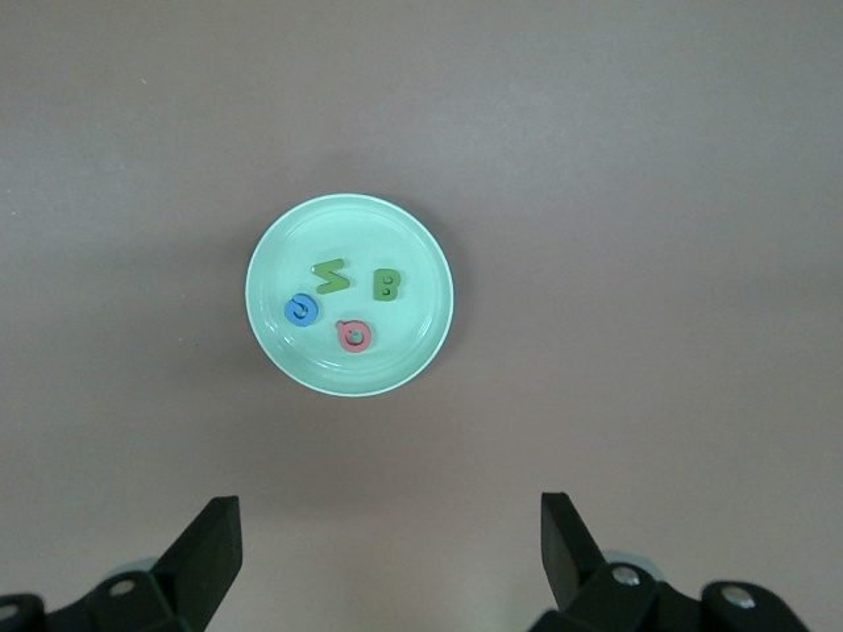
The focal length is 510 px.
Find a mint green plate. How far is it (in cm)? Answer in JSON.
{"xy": [364, 231], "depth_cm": 49.0}
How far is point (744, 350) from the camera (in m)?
0.526
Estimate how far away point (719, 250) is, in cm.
49.9
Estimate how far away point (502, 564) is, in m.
0.591
